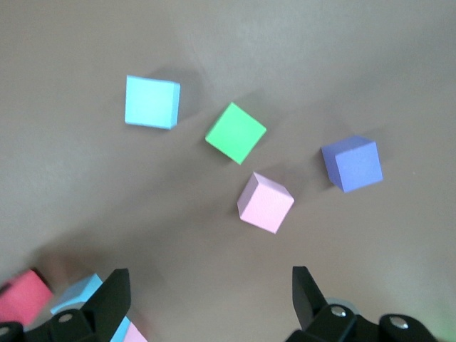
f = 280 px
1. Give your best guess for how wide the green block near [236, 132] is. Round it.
around 6 centimetres
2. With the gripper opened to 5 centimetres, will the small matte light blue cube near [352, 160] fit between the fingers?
no
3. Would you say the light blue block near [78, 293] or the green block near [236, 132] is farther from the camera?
the light blue block
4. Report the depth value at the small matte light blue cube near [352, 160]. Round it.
around 39 centimetres
